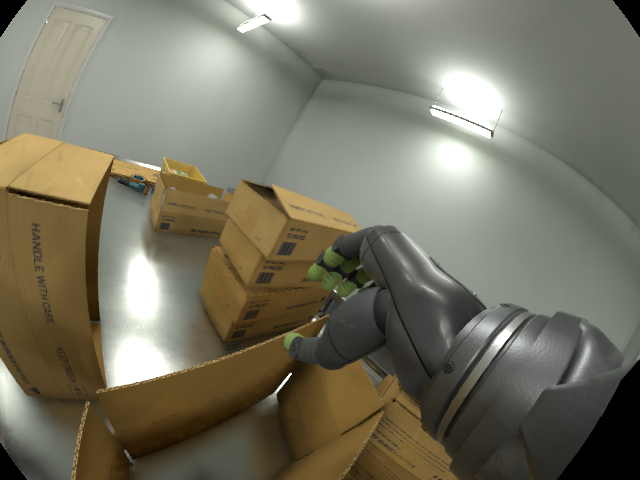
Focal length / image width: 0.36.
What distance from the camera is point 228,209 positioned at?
54.5 centimetres

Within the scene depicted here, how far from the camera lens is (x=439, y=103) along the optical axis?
6.367ft

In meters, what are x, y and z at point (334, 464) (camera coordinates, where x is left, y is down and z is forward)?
(-0.017, 0.261, 0.173)

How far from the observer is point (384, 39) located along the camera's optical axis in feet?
4.640

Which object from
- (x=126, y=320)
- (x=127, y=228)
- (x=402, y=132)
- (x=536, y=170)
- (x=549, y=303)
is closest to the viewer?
(x=126, y=320)

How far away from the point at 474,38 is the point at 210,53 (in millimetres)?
2617

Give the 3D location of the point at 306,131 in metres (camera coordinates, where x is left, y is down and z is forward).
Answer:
(0.194, -1.562, 3.031)

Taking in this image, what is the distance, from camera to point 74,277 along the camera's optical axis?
0.135m

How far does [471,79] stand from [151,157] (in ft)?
11.083

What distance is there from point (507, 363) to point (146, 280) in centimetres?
79.5

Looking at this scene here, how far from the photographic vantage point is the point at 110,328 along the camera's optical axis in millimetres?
352

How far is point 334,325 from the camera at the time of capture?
104 millimetres

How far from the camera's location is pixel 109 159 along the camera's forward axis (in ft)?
0.725

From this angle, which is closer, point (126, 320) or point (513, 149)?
point (126, 320)

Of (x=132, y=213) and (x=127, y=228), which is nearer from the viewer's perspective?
(x=127, y=228)

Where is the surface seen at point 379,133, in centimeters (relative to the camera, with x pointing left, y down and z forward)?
(-67.9, -121.6, 235.3)

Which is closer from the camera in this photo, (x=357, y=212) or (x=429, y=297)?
(x=429, y=297)

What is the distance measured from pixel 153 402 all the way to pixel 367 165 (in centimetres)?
256.8

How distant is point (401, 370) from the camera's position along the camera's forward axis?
0.072 metres

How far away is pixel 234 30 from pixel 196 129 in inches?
53.07

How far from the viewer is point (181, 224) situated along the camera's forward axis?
882mm

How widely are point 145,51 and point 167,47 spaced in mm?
253

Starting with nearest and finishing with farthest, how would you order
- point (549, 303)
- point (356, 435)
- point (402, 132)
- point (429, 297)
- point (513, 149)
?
point (429, 297) < point (356, 435) < point (549, 303) < point (513, 149) < point (402, 132)
